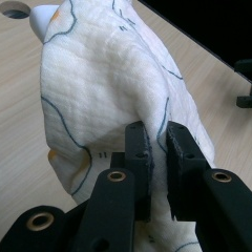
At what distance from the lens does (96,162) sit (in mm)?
127

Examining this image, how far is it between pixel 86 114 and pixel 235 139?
347 mm

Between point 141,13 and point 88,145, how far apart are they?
472 mm

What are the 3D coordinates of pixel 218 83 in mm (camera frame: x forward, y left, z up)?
(454, -189, 86)

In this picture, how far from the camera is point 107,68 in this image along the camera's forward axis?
0.105 meters

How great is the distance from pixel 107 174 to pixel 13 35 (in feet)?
1.226

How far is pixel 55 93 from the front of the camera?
0.349ft

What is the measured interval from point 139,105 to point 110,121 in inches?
0.75

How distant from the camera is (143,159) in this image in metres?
0.079

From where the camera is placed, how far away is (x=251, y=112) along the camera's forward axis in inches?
17.12

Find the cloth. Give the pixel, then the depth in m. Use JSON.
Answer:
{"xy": [111, 95], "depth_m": 0.109}

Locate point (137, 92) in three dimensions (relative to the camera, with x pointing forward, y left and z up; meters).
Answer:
(0.098, -0.005, 0.014)

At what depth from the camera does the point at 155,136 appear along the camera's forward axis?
0.097 m

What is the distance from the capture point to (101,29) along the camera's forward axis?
4.20 inches

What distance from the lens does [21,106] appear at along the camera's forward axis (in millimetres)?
306

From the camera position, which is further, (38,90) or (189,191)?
(38,90)

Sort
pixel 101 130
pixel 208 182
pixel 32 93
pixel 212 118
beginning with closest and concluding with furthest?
pixel 208 182 < pixel 101 130 < pixel 32 93 < pixel 212 118
